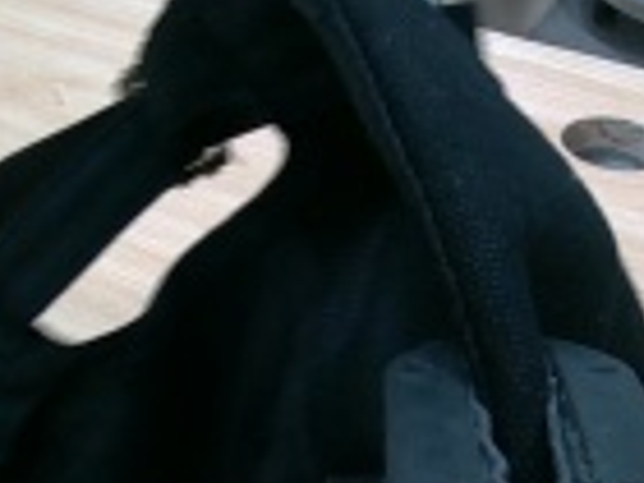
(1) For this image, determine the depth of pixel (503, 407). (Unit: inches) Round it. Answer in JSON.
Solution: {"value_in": 4}
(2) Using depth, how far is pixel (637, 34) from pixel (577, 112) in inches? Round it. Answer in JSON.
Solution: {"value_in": 62}
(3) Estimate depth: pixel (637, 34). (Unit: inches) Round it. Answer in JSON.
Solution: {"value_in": 77}
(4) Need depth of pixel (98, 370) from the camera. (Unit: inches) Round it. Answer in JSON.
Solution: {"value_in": 8}
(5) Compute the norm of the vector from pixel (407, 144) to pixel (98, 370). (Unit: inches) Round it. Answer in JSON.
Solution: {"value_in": 5}
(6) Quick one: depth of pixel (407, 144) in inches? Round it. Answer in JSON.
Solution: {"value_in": 5}
